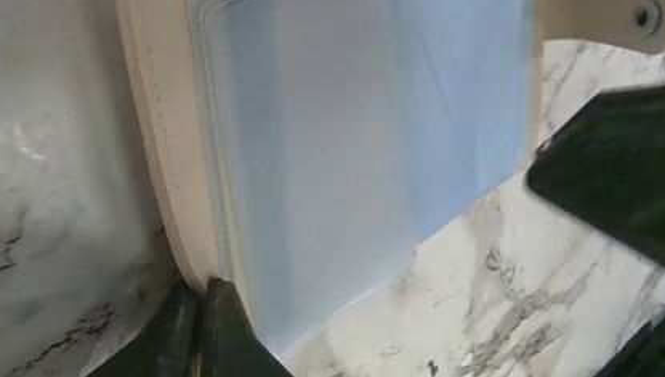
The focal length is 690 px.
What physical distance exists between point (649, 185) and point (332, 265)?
113 mm

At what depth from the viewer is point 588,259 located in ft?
1.16

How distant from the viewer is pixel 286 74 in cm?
15.8

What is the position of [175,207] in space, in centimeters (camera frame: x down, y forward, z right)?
(0.4, 13.9, -3.2)

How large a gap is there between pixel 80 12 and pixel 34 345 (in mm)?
64

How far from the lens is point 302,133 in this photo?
0.545 feet

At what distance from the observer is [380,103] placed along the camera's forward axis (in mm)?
186

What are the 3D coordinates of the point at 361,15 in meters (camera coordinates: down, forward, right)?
(-0.042, 0.173, 0.006)

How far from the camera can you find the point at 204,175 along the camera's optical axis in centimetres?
14.5

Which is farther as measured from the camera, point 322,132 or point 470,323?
point 470,323

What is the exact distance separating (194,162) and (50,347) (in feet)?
0.15

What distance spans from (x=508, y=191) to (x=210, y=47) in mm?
157

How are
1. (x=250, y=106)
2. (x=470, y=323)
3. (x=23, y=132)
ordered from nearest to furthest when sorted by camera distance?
(x=23, y=132), (x=250, y=106), (x=470, y=323)

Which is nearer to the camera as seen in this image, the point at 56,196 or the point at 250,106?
the point at 56,196

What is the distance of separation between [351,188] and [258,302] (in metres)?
0.04

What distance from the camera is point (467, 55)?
0.690 feet

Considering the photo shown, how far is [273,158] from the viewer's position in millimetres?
161

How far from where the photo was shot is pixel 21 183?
0.385ft

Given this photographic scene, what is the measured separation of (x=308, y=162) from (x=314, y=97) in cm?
1.6

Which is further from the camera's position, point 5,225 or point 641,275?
point 641,275

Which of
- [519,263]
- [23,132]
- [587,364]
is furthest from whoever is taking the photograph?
[587,364]

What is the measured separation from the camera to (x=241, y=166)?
154 mm

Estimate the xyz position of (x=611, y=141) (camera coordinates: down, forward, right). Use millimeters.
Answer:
(-5, 80, 30)
